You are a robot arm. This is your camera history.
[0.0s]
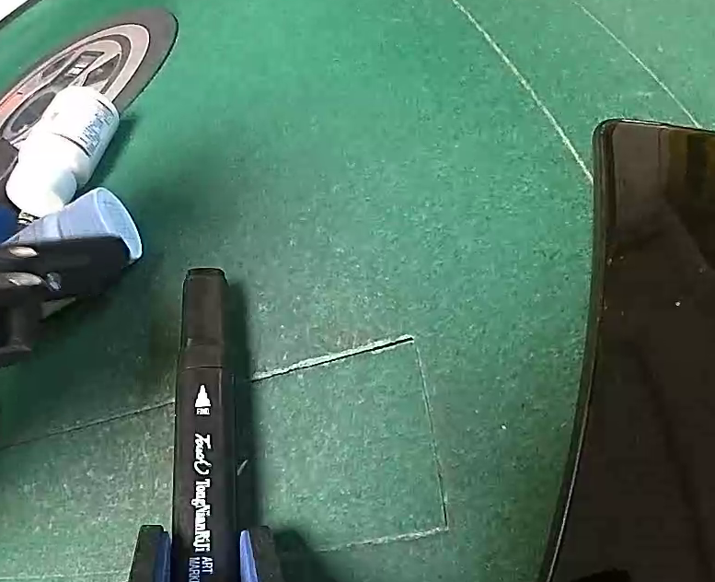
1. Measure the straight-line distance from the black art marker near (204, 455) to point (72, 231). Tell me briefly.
About 10.0 centimetres apart.
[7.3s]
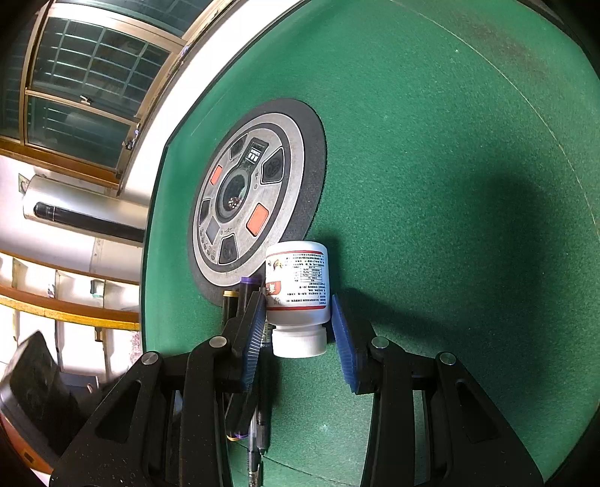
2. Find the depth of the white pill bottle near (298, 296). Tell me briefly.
11.3 centimetres from the camera.
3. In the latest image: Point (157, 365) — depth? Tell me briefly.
Roughly 6.1 centimetres.
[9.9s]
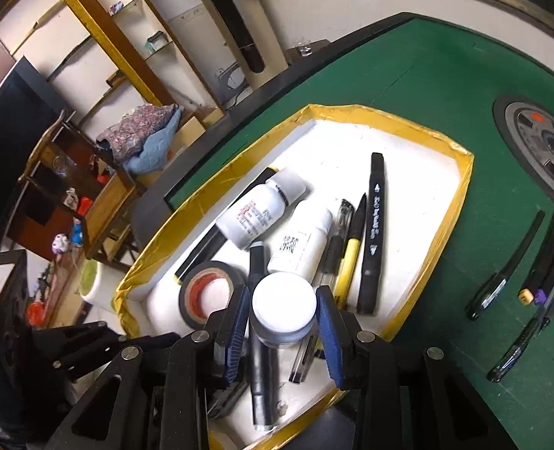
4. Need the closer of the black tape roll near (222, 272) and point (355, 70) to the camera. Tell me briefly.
The black tape roll near (222, 272).
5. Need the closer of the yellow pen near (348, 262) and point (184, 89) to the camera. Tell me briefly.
That would be the yellow pen near (348, 262).
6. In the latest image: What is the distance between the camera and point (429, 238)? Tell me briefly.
Somewhere near 14.9 centimetres.
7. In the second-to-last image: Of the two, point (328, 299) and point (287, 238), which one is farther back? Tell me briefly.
Point (287, 238) is the farther one.
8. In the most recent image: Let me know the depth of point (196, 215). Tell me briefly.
Close to 20.2 centimetres.
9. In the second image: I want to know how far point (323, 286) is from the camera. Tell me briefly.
Somewhere near 11.9 centimetres.
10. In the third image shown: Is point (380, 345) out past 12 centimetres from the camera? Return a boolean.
false
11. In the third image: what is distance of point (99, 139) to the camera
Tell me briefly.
It's 107.1 centimetres away.
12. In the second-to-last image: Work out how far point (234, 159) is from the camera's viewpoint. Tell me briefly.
Estimated at 26.0 centimetres.
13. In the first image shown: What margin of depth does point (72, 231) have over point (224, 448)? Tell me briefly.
About 4.9 centimetres.
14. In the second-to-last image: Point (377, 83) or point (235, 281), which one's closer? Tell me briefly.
Point (377, 83), it seems.
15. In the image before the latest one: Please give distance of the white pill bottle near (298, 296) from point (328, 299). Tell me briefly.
approx 1.9 centimetres
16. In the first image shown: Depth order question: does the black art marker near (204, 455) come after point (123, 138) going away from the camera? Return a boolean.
false
